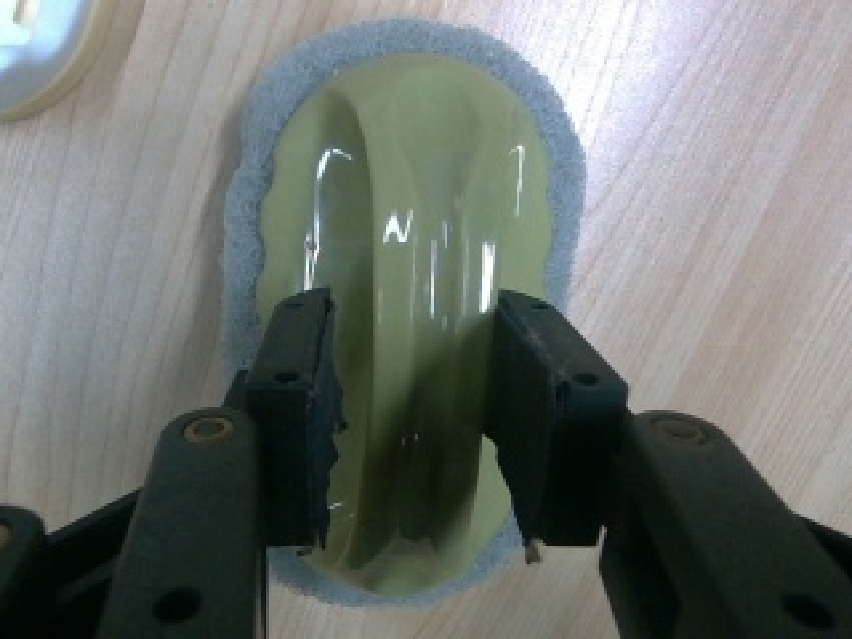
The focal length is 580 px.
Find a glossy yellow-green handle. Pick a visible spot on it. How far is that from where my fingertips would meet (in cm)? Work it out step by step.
Where the fingertips would meet: pixel (406, 358), depth ≈ 11.4 cm
Glossy yellow-green handle: pixel (406, 222), depth ≈ 9.0 cm
Forward = object depth − fingertip depth = 9.0 − 11.4 = -2.4 cm
Right of the fingertips ≈ -0.2 cm
Down from the fingertips ≈ -2.3 cm
Distance = √(forward² + right² + down²) = √((-2.4)² + (-0.2)² + (-2.3)²) = 3.3 cm
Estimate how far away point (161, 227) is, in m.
0.145
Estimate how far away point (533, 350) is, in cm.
8.1
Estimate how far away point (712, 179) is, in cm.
15.0
